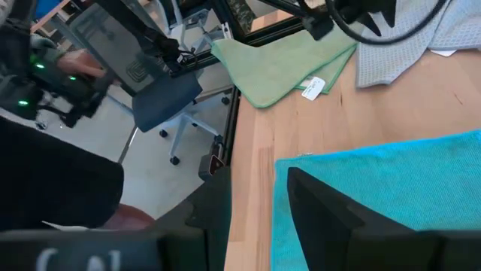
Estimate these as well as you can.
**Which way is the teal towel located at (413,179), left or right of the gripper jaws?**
right

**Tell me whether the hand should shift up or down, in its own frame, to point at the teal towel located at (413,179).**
down

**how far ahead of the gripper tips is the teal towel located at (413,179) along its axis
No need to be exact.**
8 inches

